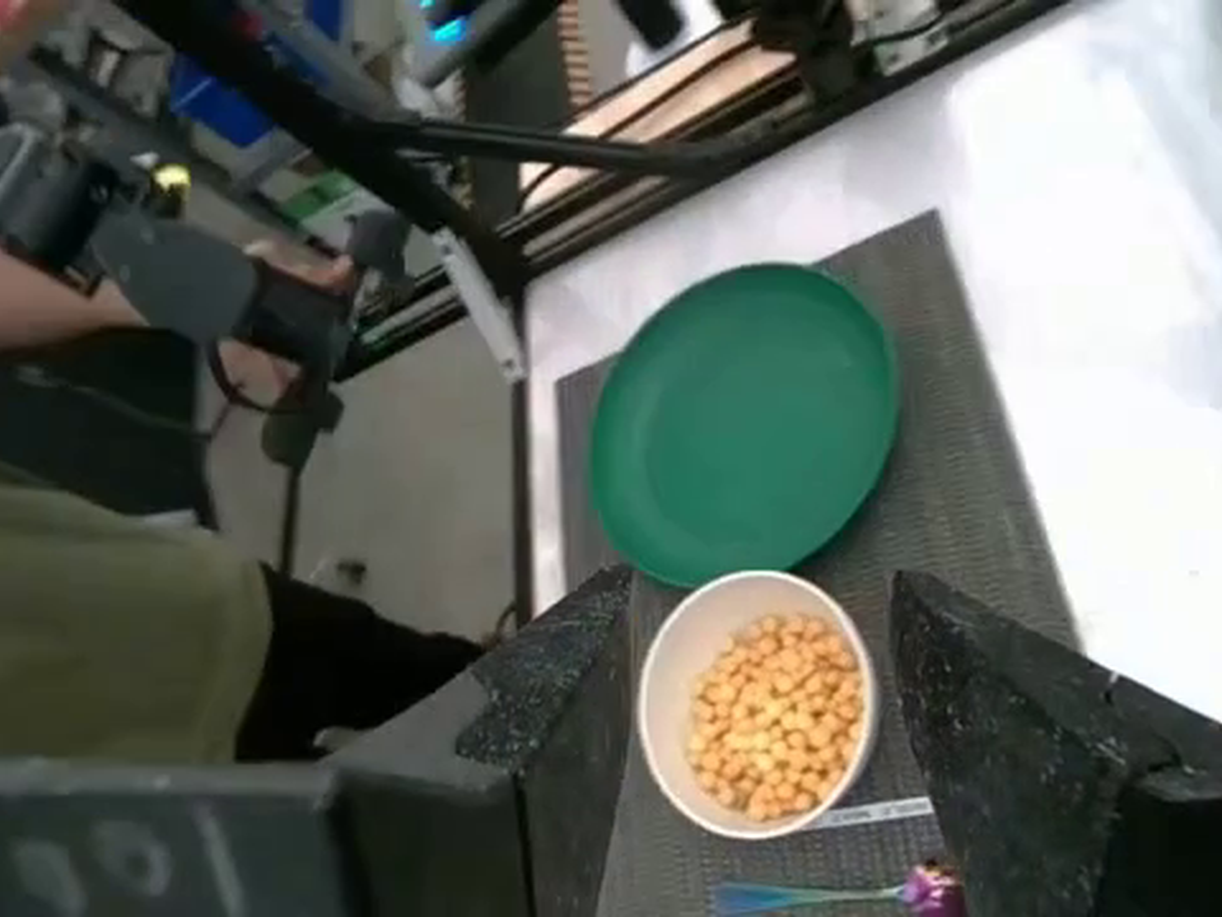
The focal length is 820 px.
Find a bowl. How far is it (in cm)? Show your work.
Location: (757, 594)
Edges: (665, 796), (847, 614)
Apparent span = √((847 − 665)² + (796 − 614)²) = 257 px
Real span ≈ 15.8 cm
Distance = focal length × real span ÷ apparent span = 820 × 15.8 ÷ 257 = 50.4 cm
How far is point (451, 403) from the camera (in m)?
2.478
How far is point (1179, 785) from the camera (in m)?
0.055
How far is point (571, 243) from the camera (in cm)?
85.0
